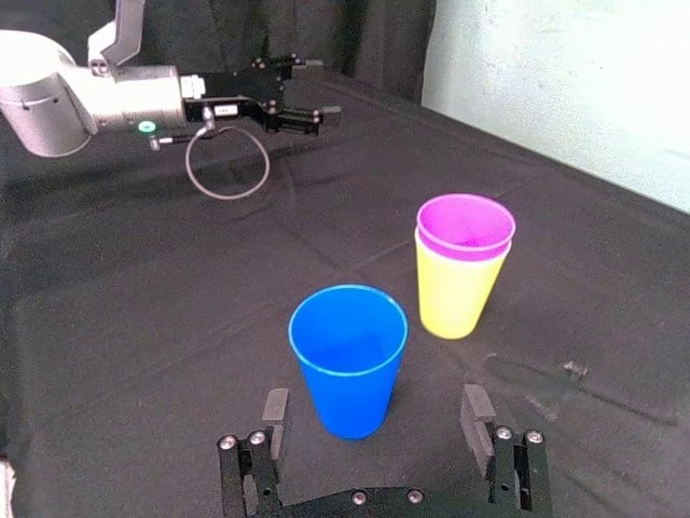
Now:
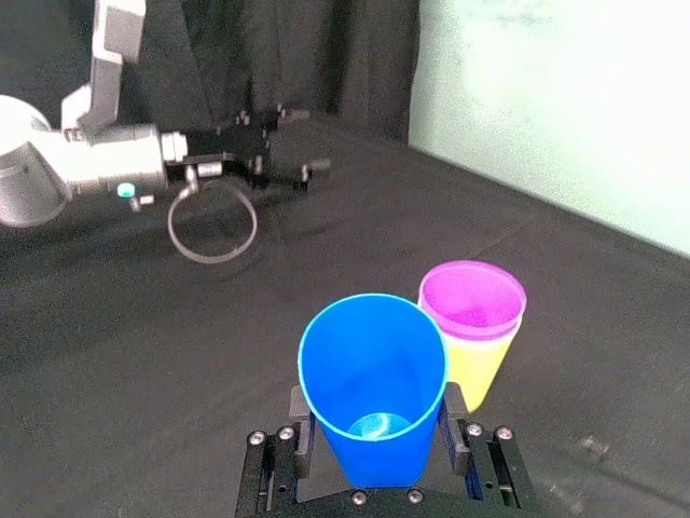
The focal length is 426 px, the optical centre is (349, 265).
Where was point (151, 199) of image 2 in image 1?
[170, 139]
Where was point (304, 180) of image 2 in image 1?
[315, 123]
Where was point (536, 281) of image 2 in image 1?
[535, 229]
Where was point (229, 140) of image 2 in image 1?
[244, 83]
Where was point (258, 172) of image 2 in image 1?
[271, 113]
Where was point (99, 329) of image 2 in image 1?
[121, 258]
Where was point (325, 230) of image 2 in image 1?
[334, 179]
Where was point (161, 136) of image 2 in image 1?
[180, 77]
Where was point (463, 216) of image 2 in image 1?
[469, 170]
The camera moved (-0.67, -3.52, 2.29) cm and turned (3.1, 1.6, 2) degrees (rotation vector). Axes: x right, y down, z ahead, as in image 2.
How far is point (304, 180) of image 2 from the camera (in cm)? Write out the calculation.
Same point in image 1: (315, 123)
Lens distortion: small
Without the rotation = (315, 123) rotated by (-3.1, -1.6, -2) degrees = (299, 149)
Parallax in y = 149 - 180 = -31 px
Pixels from centre = 149 - 265 = -116 px
Depth = (focal length · move down - pixels from centre · move ahead) / parallax = (426 · (-3.52) - (-116) · 2.29) / (-31) = (-1499.52 - (-265.64)) / (-31) = -1233.88 / (-31) = 39.8 cm
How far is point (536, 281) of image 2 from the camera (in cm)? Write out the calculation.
Same point in image 1: (535, 229)
Lens distortion: small
Without the rotation = (535, 229) rotated by (-3.1, -1.6, -2) degrees = (519, 246)
Parallax in y = 246 - 281 = -35 px
Pixels from centre = 246 - 265 = -19 px
Depth = (focal length · move down - pixels from centre · move ahead) / parallax = (426 · (-3.52) - (-19) · 2.29) / (-35) = (-1499.52 - (-43.51)) / (-35) = -1456.01 / (-35) = 41.6 cm
